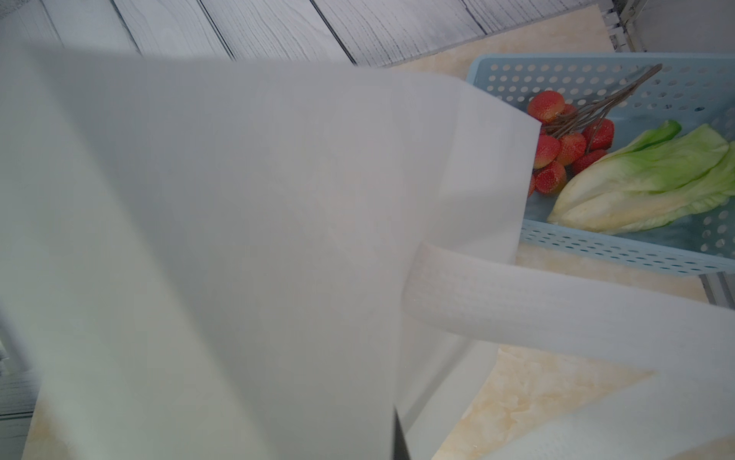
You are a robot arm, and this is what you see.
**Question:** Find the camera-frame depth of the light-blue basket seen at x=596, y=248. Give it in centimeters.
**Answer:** approx. 26.8 centimeters

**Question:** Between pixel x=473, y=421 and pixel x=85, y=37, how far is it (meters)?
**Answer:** approx. 0.797 meters

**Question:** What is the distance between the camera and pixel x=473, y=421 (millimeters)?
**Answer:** approx. 308 millimeters

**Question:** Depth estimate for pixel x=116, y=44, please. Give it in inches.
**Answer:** approx. 17.1 inches

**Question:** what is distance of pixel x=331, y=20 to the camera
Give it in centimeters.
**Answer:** approx. 41.8 centimeters

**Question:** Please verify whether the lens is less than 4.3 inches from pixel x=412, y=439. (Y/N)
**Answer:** N

